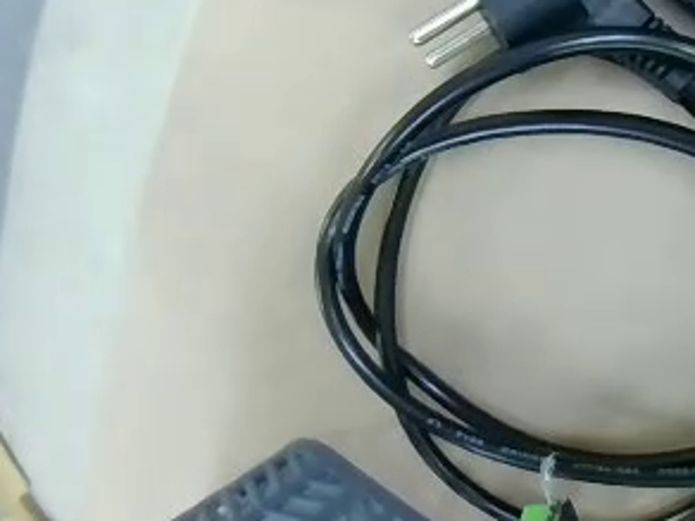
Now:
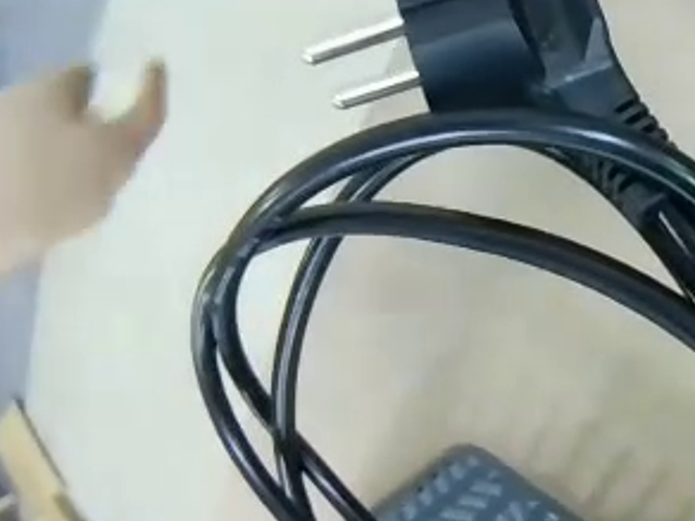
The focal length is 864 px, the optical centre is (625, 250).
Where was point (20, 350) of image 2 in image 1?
out of view
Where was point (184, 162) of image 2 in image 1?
[126, 150]
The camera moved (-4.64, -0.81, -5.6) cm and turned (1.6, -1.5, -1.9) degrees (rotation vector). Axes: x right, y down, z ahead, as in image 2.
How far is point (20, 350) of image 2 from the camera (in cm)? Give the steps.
In image 1: out of view, so can't triangulate
Depth by eye ≈ 202.3 cm
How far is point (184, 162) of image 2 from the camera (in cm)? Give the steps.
In image 1: (126, 150)
Lens distortion: too large to triangulate
Depth by eye ≈ 159.5 cm
